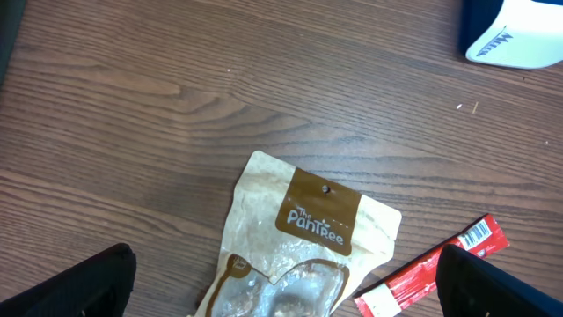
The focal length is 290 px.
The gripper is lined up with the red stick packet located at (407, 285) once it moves 4.7 inches right and 6.0 inches down.
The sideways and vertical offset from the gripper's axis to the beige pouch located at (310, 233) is 1.0 inches right and 3.7 inches down.
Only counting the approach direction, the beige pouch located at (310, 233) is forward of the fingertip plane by 4.8 inches.
